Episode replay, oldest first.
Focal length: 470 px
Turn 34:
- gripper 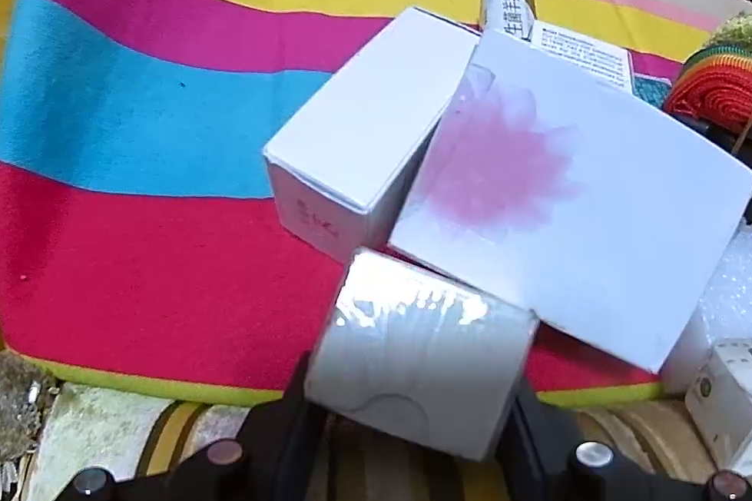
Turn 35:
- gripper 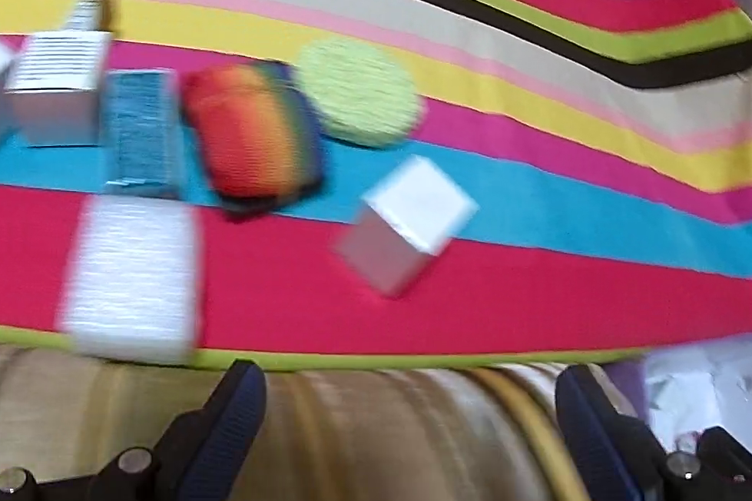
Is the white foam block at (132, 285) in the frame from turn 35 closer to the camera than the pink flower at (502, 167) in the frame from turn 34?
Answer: No.
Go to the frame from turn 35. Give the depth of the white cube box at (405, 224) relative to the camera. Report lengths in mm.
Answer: ~186 mm.
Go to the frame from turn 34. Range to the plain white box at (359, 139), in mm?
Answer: ~127 mm.
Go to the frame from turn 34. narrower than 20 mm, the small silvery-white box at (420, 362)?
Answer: No.
